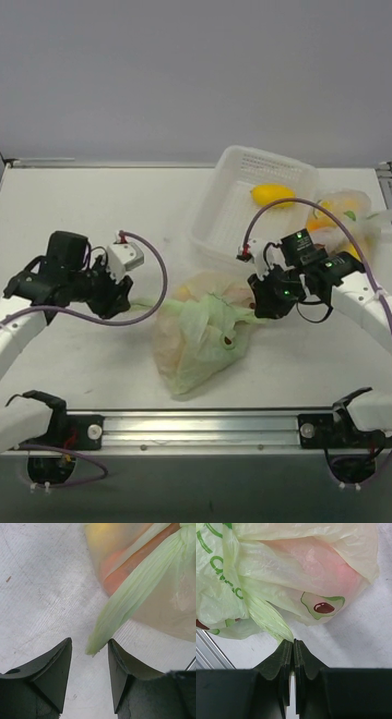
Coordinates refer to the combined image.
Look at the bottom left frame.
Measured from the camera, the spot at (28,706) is 6.1 centimetres away.
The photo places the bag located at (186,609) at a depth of 23.6 centimetres.
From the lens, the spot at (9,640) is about 26.9 centimetres away.
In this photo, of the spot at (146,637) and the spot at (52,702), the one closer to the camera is the spot at (52,702).
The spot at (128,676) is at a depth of 6.8 centimetres.
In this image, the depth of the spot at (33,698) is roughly 6.1 centimetres.
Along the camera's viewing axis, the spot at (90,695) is 28.6 centimetres out.
